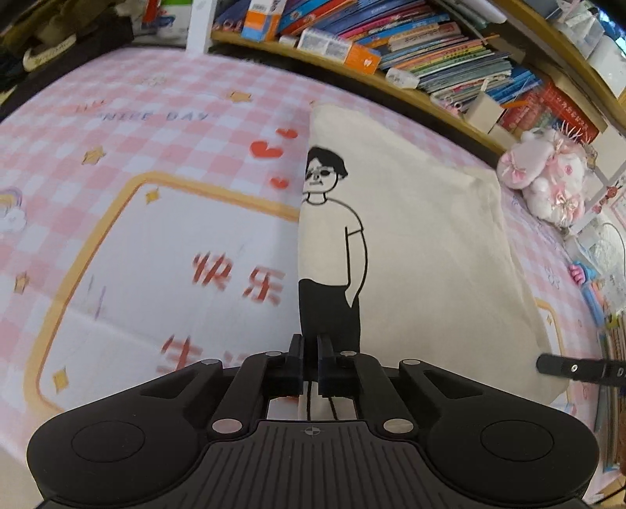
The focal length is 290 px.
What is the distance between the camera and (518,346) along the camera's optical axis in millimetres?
209

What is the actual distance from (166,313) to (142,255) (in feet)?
0.17

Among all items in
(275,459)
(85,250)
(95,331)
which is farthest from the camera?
(85,250)

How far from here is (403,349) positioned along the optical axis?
0.18 meters

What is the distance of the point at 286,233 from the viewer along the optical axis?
235mm

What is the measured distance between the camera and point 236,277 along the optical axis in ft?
0.67

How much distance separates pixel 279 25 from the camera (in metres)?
0.41

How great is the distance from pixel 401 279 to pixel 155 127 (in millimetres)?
294

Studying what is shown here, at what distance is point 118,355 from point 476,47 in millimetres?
683

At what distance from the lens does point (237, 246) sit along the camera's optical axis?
0.708 ft

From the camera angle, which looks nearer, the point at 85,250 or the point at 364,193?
the point at 85,250

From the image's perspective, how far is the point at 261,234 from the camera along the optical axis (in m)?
0.23

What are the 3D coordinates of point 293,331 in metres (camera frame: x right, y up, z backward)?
(-0.014, -0.042, -0.195)

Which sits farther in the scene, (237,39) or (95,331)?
(237,39)

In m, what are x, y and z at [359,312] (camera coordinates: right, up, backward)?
(0.030, -0.028, -0.188)

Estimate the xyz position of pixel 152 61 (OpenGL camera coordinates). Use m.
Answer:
(-0.279, 0.358, -0.352)

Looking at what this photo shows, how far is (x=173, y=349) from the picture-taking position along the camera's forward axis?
16.4 centimetres

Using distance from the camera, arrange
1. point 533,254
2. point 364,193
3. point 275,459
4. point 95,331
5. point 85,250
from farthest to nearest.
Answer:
point 533,254 → point 364,193 → point 85,250 → point 95,331 → point 275,459

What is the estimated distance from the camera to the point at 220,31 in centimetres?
38.5

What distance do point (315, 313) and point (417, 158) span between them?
0.22 m

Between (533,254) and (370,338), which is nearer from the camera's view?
(370,338)

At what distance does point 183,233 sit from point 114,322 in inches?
3.35

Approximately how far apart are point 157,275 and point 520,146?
0.59 meters
